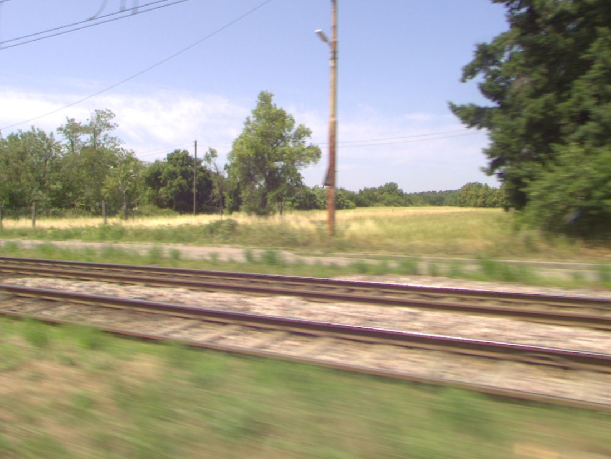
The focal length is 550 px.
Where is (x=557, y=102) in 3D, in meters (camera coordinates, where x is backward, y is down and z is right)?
(-21.73, -4.73, 9.71)

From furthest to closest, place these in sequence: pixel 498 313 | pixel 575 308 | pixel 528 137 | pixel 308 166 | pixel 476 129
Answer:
pixel 308 166 > pixel 476 129 > pixel 528 137 > pixel 575 308 > pixel 498 313

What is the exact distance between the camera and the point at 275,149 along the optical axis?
46.0m

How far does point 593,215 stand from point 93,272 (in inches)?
541

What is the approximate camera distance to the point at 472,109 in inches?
974

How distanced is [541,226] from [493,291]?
9.07 meters

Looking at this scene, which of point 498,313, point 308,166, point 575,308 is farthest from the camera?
point 308,166

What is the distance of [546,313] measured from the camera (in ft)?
27.2

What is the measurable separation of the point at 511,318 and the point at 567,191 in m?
10.4

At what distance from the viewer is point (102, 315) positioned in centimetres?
782

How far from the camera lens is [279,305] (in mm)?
7874

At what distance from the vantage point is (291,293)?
9065mm

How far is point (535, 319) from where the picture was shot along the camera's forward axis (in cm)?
730

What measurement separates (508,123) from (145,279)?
1642 centimetres

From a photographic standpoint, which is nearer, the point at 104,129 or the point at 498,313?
the point at 498,313

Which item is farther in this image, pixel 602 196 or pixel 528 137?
pixel 528 137

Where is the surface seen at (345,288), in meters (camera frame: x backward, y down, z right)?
(-10.22, 1.03, 0.71)

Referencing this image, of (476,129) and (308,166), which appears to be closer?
(476,129)

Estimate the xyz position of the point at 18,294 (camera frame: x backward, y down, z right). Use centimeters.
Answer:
(-941, 110, -508)

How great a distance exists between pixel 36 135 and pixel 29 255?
6134cm

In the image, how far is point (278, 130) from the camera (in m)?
42.5

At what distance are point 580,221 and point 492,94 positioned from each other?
346 inches

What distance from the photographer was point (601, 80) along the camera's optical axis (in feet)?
66.6
